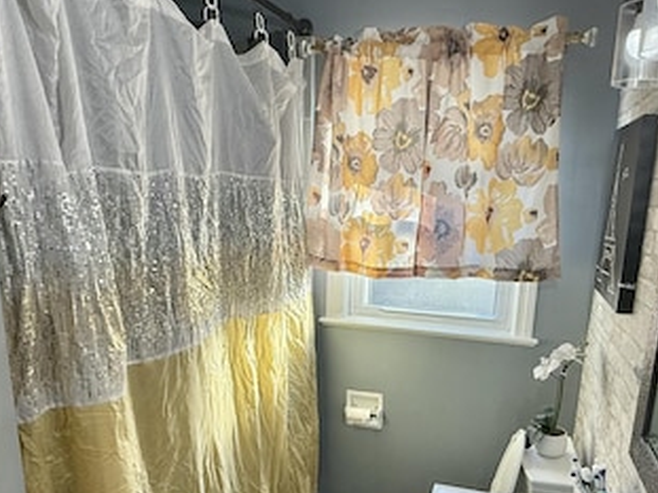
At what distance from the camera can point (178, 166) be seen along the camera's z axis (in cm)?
131

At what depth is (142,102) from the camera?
47.5 inches

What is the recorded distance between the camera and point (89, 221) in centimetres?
101

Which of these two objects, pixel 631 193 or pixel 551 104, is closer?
pixel 631 193

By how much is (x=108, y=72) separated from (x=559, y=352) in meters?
1.49

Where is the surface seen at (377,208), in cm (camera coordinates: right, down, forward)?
(19, -12, 186)

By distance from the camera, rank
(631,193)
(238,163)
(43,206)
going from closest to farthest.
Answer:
(43,206) → (631,193) → (238,163)

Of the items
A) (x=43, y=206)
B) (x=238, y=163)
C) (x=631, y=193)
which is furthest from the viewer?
(x=238, y=163)

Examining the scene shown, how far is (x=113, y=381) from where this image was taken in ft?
3.27

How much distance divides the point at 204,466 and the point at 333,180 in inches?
43.1

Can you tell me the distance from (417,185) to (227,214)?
0.69 metres

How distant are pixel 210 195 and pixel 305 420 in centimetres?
99

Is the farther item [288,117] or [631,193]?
[288,117]

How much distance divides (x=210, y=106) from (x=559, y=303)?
52.9 inches

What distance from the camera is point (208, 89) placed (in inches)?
57.1

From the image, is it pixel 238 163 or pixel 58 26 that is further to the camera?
pixel 238 163

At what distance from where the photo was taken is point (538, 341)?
1.79 meters

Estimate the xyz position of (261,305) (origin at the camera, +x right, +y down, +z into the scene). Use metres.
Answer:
(-0.22, 0.22, 1.70)

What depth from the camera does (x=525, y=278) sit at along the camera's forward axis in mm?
1699

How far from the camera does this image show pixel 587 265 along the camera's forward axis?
5.66 feet

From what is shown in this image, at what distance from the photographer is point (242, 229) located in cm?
162

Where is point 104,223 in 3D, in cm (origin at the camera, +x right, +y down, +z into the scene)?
(-45, -4, 109)

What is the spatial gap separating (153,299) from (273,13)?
45.0 inches
